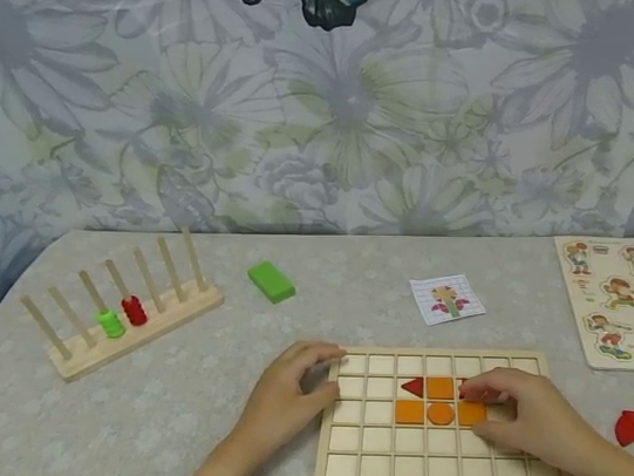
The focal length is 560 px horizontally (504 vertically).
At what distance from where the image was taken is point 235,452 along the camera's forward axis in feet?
1.531

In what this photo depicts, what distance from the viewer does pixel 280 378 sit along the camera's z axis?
1.689 ft

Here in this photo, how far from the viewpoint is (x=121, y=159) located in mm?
690

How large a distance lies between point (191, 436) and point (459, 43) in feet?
1.609

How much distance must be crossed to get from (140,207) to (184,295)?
16.8cm

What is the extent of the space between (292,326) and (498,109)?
346mm

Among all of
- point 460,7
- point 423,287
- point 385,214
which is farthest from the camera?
point 385,214

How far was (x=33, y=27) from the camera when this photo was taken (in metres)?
0.582

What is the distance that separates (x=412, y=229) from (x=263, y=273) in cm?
20.4

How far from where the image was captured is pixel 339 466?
490 mm

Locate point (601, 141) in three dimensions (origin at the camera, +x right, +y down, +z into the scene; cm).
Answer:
(32.4, -12.2, 60.7)

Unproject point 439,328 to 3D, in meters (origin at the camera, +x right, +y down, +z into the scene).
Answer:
(0.134, 0.111, 0.604)

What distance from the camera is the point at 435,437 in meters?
0.501

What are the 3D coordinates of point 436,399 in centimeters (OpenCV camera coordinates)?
(11.5, 17.2, 52.9)

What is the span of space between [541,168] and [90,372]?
0.544 meters

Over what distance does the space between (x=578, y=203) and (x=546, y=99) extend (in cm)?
17.0

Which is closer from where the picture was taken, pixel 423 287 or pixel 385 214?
pixel 423 287

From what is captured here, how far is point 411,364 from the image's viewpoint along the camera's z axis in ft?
1.864

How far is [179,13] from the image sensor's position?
558 mm

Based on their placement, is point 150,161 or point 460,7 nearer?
point 460,7

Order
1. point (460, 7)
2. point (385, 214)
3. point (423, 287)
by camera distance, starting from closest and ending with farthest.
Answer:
point (460, 7), point (423, 287), point (385, 214)

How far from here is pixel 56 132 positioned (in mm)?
674
